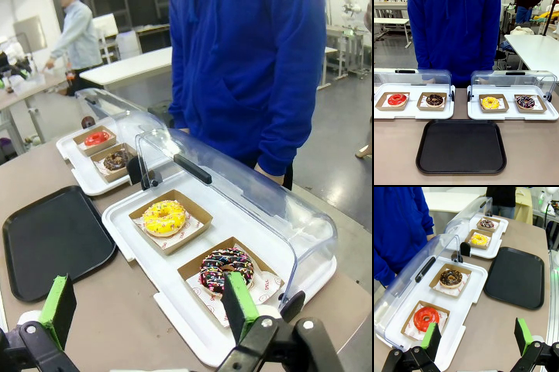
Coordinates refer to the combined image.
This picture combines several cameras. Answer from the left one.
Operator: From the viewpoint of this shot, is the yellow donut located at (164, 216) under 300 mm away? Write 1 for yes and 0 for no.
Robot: 0
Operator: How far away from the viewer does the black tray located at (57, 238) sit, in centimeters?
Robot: 62.1 cm
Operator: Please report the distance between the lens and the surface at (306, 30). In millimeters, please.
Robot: 434 mm
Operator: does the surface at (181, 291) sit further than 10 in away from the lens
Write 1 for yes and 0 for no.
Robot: 1
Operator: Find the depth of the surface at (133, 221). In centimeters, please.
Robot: 62.5 cm
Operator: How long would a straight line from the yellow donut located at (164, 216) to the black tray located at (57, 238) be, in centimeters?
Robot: 27.5 cm
